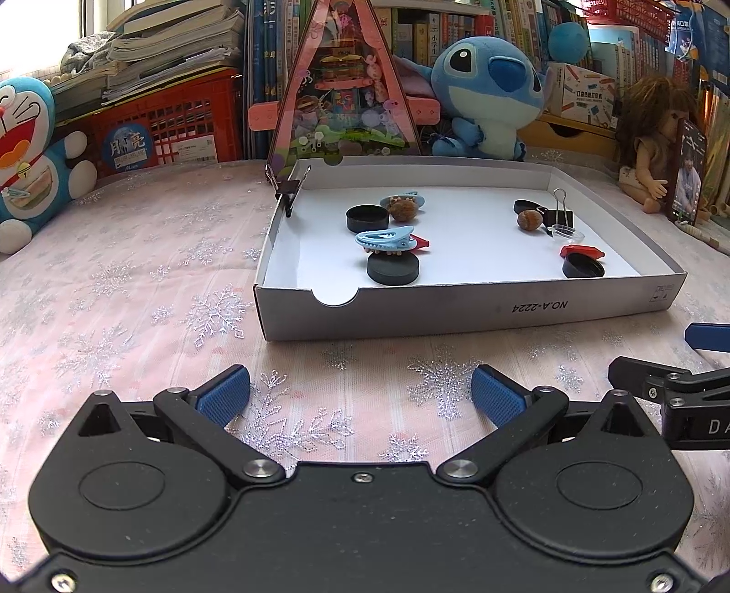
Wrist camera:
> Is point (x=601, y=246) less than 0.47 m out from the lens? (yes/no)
yes
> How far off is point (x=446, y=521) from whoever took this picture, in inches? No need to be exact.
2 in
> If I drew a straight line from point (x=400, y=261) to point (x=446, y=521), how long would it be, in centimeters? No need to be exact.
18 cm
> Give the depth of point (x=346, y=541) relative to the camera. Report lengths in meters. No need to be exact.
0.04 m
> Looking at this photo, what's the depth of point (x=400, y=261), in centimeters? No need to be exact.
22 cm
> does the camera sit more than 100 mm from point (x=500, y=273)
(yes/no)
yes
